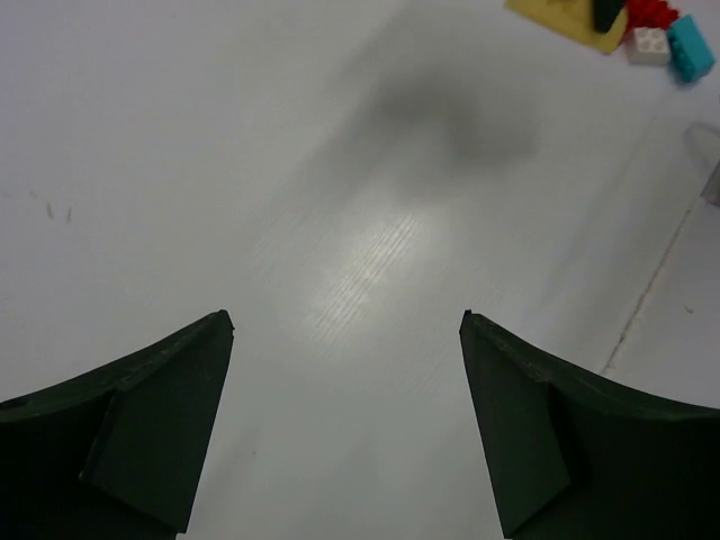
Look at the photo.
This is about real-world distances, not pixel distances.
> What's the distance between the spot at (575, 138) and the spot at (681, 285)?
7.0 in.
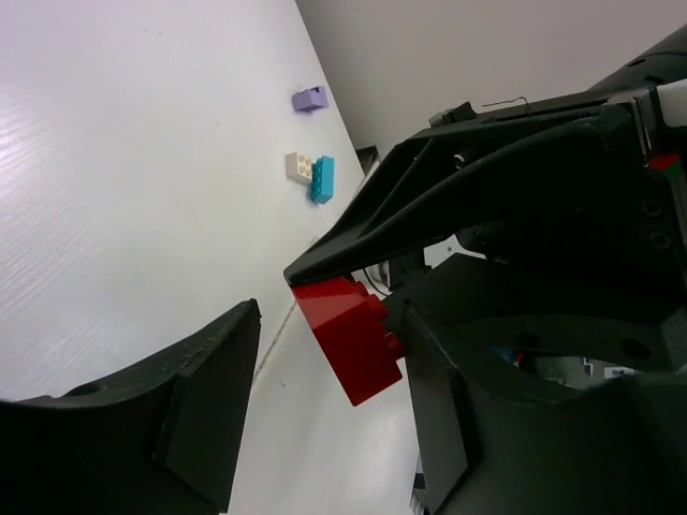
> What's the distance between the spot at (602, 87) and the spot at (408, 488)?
32.6 in.
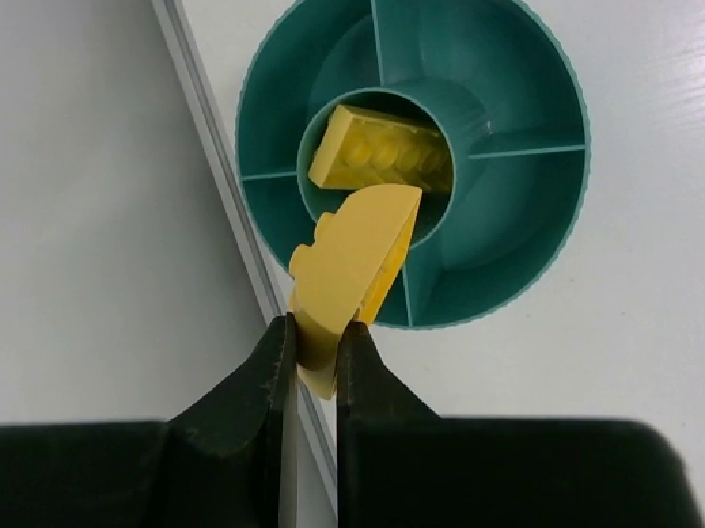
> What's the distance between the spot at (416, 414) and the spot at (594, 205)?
9.4 in.
